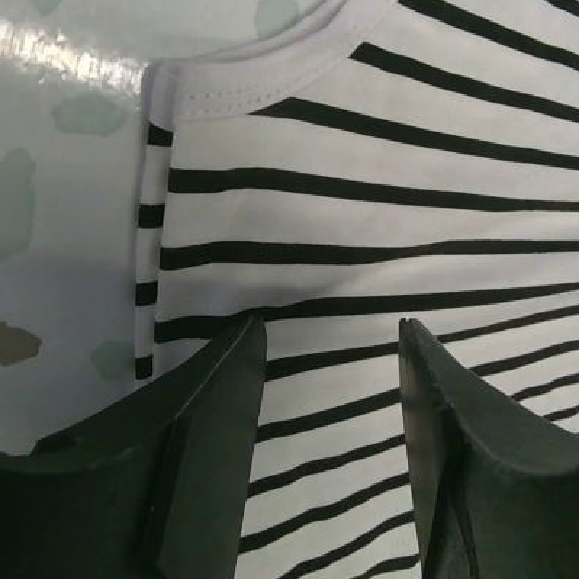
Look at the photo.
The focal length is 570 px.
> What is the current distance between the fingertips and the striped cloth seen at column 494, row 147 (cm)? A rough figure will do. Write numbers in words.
Nine centimetres
